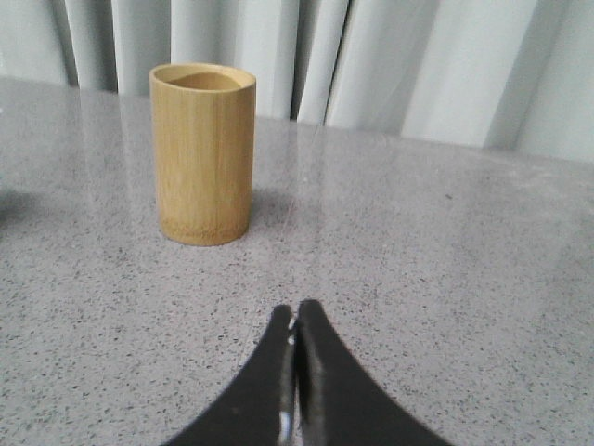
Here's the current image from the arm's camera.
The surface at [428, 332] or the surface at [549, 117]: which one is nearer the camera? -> surface at [428, 332]
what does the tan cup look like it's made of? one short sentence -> It looks like it's made of bamboo or wood.
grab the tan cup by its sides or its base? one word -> Sides
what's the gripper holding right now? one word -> Nothing
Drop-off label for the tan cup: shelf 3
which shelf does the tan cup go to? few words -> Shelf 3
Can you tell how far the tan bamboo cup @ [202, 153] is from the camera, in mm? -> 336
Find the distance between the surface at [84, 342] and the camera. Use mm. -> 277
